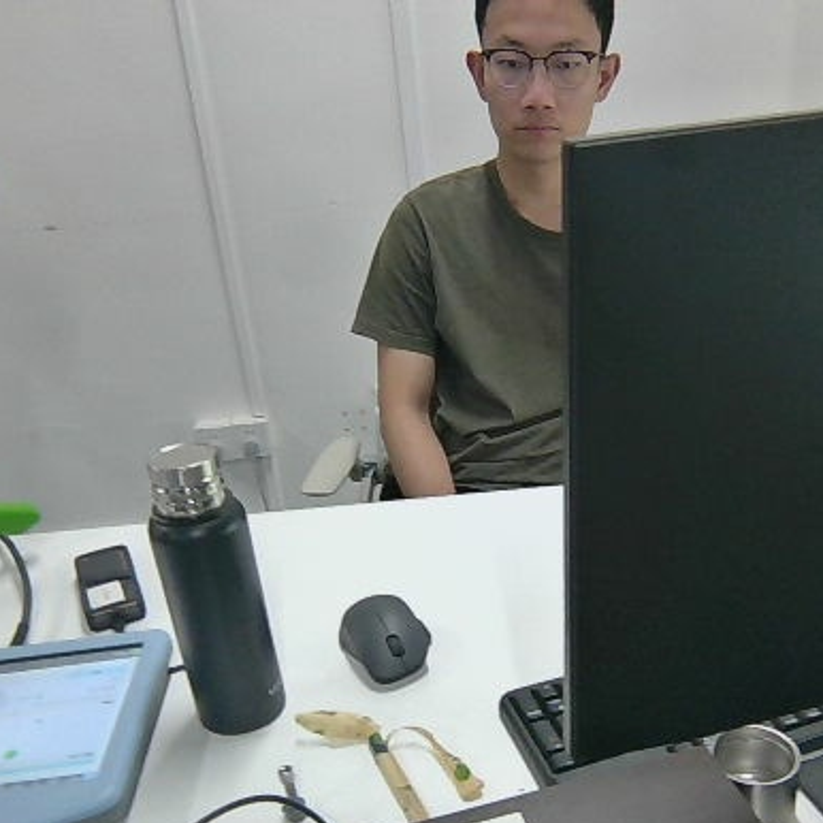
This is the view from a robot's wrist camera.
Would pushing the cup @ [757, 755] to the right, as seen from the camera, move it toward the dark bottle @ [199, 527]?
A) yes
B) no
B) no
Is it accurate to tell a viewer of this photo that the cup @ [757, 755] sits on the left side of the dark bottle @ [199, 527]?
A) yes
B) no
B) no
